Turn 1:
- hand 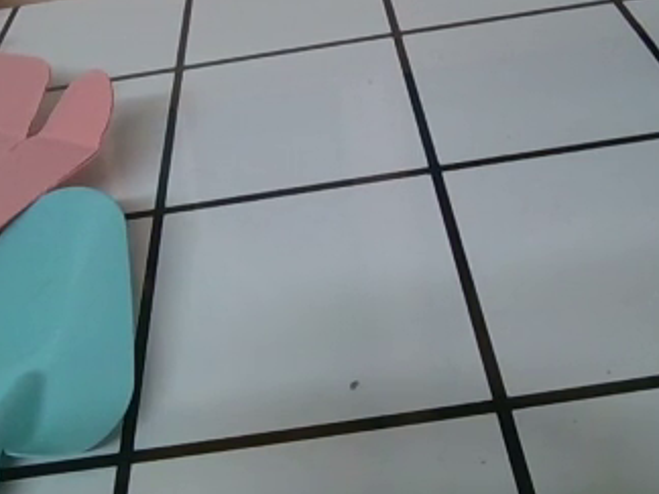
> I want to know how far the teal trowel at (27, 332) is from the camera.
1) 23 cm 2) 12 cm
1)
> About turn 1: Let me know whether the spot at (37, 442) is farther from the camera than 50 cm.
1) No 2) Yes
1)
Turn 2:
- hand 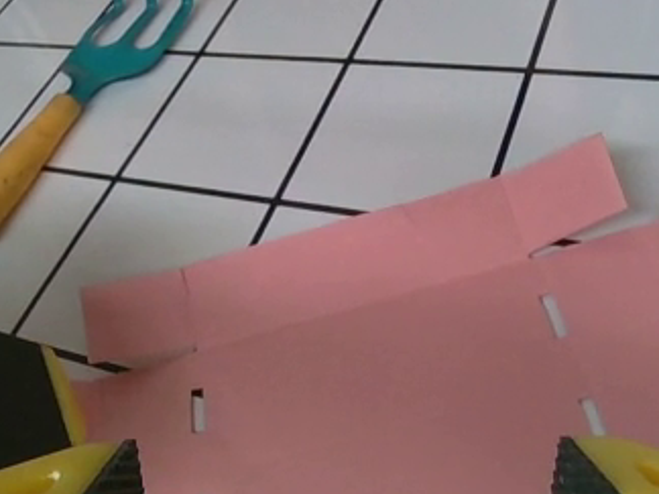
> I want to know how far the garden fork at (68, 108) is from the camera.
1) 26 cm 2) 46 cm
2)
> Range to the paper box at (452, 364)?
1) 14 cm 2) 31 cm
2)
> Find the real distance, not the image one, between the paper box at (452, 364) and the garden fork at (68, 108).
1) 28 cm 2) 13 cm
1)
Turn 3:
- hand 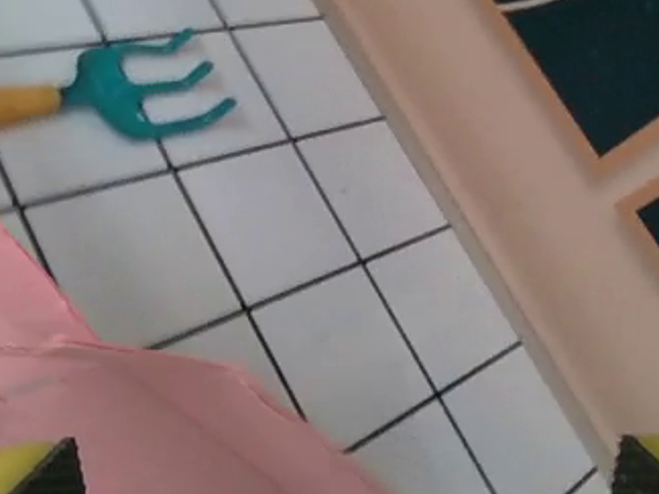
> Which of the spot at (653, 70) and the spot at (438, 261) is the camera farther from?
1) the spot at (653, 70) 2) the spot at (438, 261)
2)
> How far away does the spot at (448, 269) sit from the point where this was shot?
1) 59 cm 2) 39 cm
1)
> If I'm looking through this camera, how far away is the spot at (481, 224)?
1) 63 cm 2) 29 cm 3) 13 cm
1)
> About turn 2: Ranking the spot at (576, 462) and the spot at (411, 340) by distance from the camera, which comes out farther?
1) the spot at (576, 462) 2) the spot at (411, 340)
2)
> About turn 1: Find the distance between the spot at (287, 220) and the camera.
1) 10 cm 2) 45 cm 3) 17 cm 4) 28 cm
4)
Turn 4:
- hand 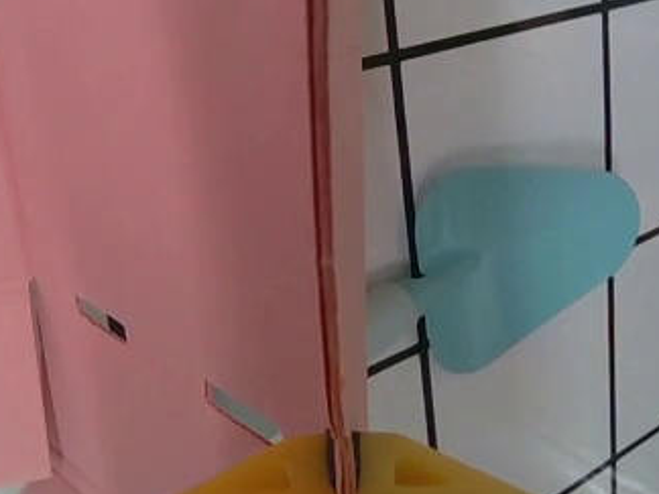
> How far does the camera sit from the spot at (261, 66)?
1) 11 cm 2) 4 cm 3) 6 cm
1)
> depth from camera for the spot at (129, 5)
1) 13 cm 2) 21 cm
1)
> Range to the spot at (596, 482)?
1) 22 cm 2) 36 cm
2)
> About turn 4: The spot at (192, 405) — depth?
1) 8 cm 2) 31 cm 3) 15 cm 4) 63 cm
3)
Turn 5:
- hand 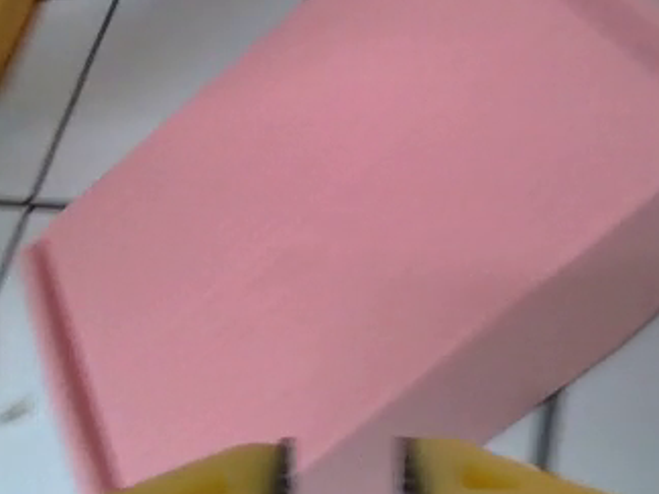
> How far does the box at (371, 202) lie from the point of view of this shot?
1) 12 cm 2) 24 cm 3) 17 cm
3)
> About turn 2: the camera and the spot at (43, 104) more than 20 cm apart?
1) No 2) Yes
2)
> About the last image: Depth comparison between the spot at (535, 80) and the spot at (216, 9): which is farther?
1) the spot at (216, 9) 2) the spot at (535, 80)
1)
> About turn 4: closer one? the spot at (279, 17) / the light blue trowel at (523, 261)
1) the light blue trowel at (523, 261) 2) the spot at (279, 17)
2)
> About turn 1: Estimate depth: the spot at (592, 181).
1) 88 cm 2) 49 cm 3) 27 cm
3)
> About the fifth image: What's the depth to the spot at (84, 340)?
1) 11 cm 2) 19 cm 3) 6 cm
2)
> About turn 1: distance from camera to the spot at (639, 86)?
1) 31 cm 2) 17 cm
1)
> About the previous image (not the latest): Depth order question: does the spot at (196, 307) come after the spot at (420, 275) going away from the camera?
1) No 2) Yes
1)
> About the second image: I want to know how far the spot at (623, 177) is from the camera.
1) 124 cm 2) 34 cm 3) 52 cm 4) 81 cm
2)
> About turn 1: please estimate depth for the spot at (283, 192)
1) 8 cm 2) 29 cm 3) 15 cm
2)
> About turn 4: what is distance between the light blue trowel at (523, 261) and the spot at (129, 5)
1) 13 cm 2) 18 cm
2)
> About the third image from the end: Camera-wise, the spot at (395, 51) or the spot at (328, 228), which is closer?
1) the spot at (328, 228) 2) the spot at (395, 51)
1)
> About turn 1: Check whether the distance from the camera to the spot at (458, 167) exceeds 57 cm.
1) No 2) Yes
1)
